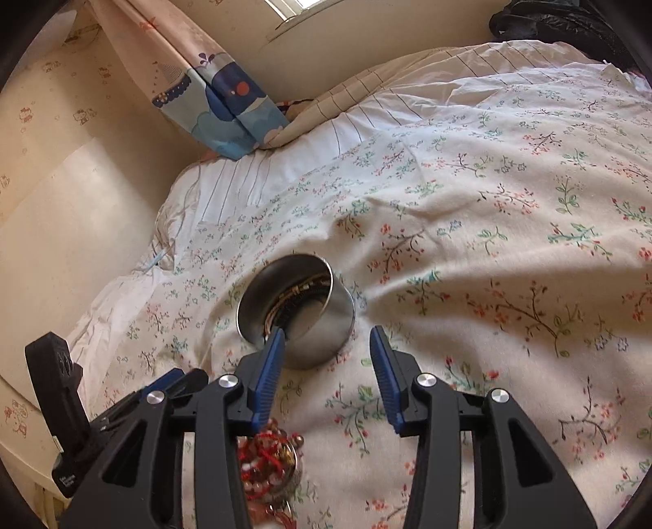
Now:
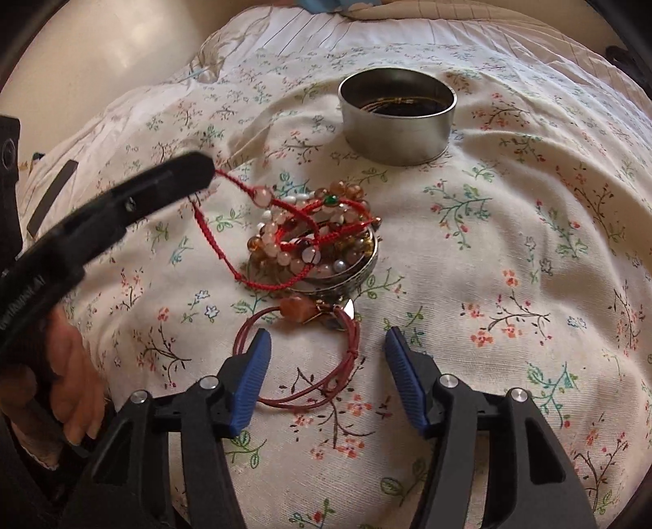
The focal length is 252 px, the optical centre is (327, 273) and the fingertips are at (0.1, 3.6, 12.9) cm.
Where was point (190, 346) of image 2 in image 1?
out of view
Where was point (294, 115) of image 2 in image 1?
[226, 328]
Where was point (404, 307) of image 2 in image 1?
[317, 508]
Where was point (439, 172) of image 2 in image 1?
[341, 371]
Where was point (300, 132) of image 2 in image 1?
[232, 352]
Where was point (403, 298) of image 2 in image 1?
[317, 502]
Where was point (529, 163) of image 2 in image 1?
[433, 310]
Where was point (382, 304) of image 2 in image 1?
[306, 507]
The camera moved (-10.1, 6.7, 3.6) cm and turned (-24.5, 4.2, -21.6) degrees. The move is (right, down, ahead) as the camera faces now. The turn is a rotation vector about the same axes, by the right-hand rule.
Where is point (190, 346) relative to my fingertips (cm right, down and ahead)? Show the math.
Same point in image 1: out of view, so can't triangulate
Estimated depth ≈ 12.5 cm
Right of the camera ≈ -7.9 cm
Down from the camera ≈ 4.2 cm
From the fingertips = (right, down, depth) - fingertips = (-7.9, 4.2, 12.5) - (0.1, 3.6, 12.9) = (-8.0, 0.6, -0.4) cm
Would closing now pinch that exact spot? no
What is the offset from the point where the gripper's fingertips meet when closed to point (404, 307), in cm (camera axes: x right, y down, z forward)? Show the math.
Same point in image 1: (317, 508)
Lens distortion: too large to triangulate
Estimated depth ≈ 12.4 cm
Right of the camera = (x - centre x) × depth / focal length = (404 - 327) × 12.4 / 252 = 3.8 cm
Down from the camera = (y - centre y) × depth / focal length = (307 - 273) × 12.4 / 252 = 1.7 cm
From the fingertips = (right, down, depth) - fingertips = (3.8, 1.7, 12.4) - (0.1, 3.6, 12.9) = (3.7, -1.9, -0.5) cm
Would closing now pinch that exact spot? no
